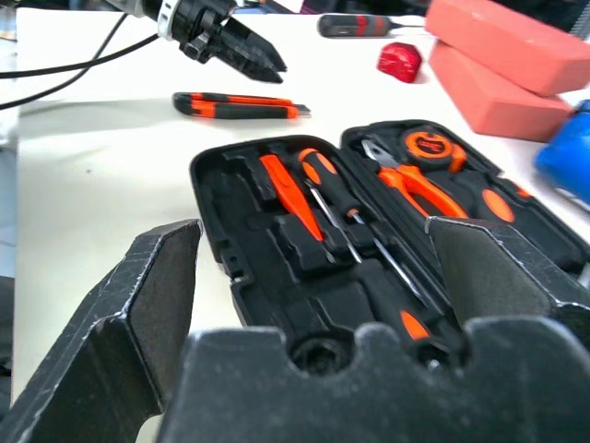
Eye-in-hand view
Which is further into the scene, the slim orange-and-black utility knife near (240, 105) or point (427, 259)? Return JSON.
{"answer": "slim orange-and-black utility knife near (240, 105)"}
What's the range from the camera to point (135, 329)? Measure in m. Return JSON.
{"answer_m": 0.06}
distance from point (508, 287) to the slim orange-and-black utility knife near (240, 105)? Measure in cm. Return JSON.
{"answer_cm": 37}
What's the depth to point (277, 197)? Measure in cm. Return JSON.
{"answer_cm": 30}
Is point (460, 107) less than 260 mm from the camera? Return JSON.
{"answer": false}
